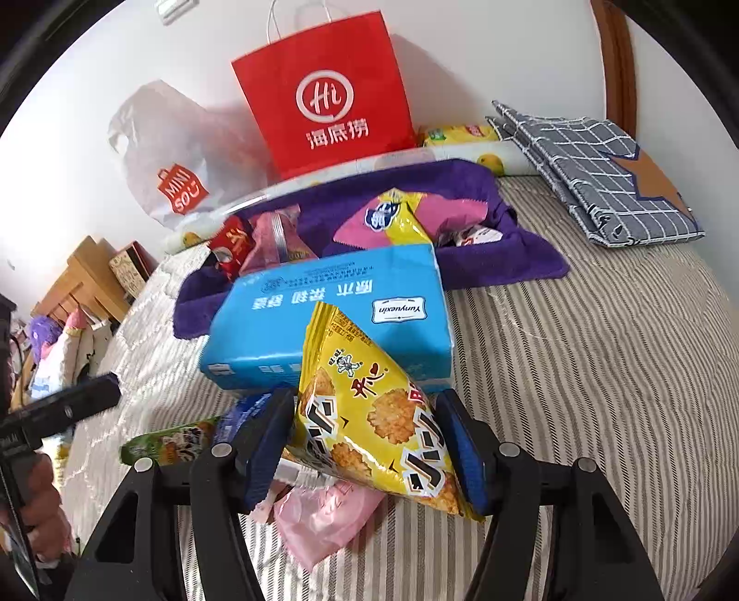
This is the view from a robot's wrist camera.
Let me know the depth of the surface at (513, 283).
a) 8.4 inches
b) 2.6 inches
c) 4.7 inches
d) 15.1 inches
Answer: a
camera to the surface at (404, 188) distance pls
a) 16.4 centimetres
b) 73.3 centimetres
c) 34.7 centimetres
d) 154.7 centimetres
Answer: c
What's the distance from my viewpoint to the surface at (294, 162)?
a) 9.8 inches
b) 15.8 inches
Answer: b
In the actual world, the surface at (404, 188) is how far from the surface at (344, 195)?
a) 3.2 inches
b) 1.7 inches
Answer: a
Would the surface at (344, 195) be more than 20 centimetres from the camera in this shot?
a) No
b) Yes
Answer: b
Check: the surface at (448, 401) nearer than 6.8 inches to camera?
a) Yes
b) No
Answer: a
